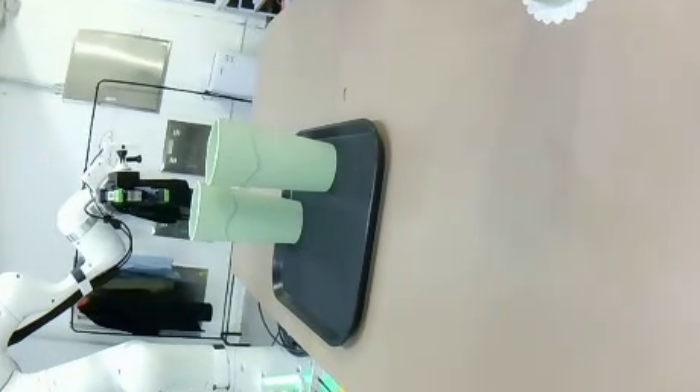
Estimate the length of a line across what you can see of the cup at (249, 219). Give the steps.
Actual size ≈ 16.2 cm
Edges: (190, 210), (300, 228)
Apparent size = √((300 − 190)² + (228 − 210)²) = 111 px
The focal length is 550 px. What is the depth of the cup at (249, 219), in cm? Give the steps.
Distance = focal length × actual size / apparent size = 550 × 16.2 / 111 = 80.3 cm
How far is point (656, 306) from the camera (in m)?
0.257
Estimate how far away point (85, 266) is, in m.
1.155
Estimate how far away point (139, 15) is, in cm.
396.0
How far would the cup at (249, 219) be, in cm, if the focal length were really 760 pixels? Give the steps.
Distance = focal length × actual size / apparent size = 760 × 16.2 / 111 = 110.9 cm
